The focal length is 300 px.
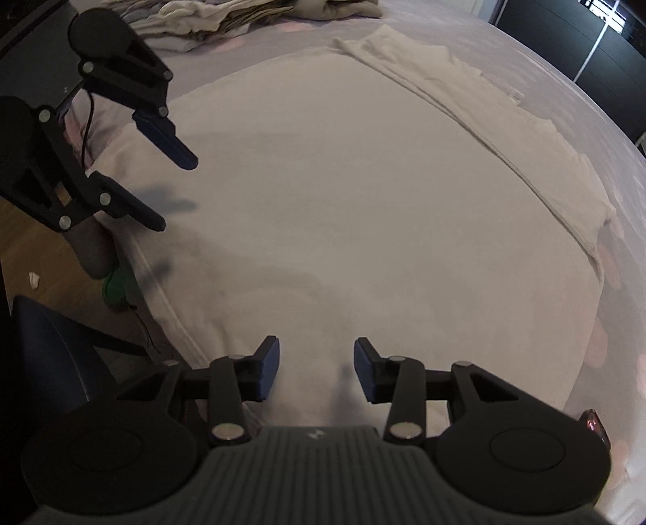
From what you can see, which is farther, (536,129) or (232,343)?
(536,129)

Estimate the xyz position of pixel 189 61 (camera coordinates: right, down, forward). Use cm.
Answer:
(-19.3, -31.2, 33.9)

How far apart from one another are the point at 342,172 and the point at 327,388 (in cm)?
18.2

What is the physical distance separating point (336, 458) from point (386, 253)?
0.636 feet

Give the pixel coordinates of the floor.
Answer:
(36, 242)

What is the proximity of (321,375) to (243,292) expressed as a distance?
0.252ft

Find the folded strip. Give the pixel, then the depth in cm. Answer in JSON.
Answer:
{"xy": [504, 133], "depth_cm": 33.1}

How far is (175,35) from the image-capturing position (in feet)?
1.12

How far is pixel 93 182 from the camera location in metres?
0.13

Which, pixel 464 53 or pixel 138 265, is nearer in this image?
pixel 138 265

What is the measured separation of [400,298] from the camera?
21.5 cm

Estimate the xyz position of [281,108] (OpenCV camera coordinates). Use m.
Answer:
(-0.042, -0.177, 0.295)

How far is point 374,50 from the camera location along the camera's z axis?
365 mm

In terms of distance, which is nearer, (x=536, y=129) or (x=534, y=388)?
(x=534, y=388)

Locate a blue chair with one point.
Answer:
(48, 363)

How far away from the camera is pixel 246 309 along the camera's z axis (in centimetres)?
20.0

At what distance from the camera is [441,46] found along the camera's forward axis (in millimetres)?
430

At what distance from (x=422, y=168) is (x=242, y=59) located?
30.0 cm

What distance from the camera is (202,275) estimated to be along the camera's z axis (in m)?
0.21

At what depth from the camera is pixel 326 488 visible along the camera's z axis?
0.04 meters
